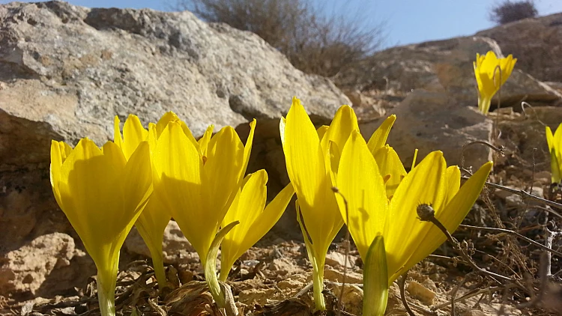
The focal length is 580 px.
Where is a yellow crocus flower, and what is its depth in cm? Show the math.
Pixel: (315, 178)
Edge pixels: (297, 99), (320, 308)
Apparent size = sqrt((320 - 297)**2 + (308 - 99)**2) = 210 px
Physical size ~ 9.4 cm
Distance = focal length * physical size / apparent size = 580 * 9.4 / 210 = 26.0 cm
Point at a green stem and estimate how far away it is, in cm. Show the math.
Pixel: (213, 271)
Edge pixels: (216, 304), (219, 231)
Apparent size = sqrt((219 - 216)**2 + (304 - 231)**2) = 73 px
Physical size ~ 3.4 cm
Distance = focal length * physical size / apparent size = 580 * 3.4 / 73 = 27.0 cm
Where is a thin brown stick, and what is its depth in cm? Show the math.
Pixel: (431, 217)
Edge pixels: (417, 207), (500, 282)
Apparent size = sqrt((500 - 417)**2 + (282 - 207)**2) = 112 px
Physical size ~ 4.2 cm
Distance = focal length * physical size / apparent size = 580 * 4.2 / 112 = 21.8 cm
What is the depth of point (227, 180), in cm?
26.7
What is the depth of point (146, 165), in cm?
25.9
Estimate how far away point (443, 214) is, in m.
0.243
